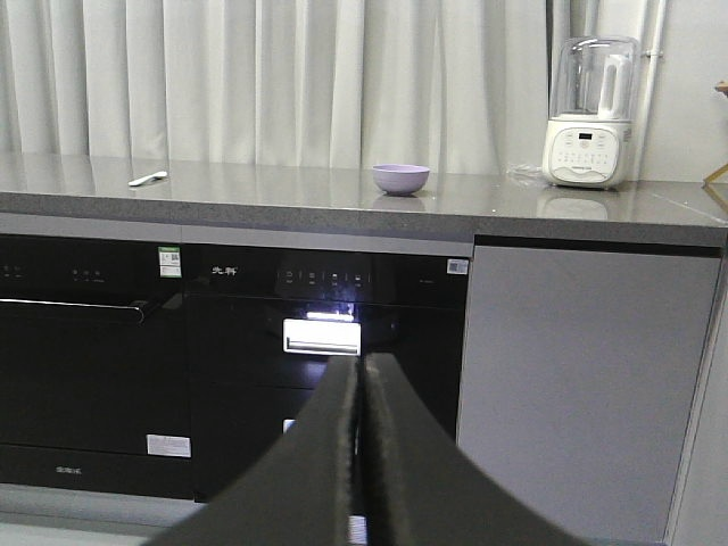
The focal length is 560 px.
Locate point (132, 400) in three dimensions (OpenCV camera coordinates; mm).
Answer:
(-512, 322, 1269)

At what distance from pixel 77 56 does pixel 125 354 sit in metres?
1.01

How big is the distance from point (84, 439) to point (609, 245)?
3.951ft

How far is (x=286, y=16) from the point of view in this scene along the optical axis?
1613 mm

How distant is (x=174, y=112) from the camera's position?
1.72m

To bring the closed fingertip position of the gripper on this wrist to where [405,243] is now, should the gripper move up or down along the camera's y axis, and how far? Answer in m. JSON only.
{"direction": "up", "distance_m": 0.053}

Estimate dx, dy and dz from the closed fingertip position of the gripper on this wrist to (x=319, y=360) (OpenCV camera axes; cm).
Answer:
(-9.6, 19.2, 108.7)

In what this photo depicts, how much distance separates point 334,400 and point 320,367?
1.14 m

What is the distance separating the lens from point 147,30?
166.1 centimetres

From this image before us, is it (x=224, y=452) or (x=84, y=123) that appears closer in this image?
(x=224, y=452)

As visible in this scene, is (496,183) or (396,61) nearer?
(496,183)

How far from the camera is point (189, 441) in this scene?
129.1 cm

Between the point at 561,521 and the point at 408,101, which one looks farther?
the point at 408,101

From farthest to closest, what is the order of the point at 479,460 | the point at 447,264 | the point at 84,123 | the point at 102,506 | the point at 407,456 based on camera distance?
the point at 84,123 > the point at 102,506 > the point at 479,460 > the point at 447,264 > the point at 407,456

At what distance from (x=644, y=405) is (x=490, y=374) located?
313mm

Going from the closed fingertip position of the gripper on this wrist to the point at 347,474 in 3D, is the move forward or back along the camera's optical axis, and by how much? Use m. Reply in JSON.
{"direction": "back", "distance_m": 0.045}

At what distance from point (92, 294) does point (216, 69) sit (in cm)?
78.9

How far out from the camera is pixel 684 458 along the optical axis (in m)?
1.18

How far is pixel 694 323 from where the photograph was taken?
1106 millimetres

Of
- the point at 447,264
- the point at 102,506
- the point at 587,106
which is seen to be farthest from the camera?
the point at 587,106

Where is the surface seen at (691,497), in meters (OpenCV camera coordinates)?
(0.659, 0.490, 1.159)

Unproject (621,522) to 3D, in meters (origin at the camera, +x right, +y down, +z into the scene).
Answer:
(0.562, 0.585, 1.257)

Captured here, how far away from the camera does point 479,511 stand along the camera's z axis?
0.07m

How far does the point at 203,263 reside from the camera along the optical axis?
116.6 cm

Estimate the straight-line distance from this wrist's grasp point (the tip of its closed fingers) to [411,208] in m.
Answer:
1.00

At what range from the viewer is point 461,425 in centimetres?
122.2
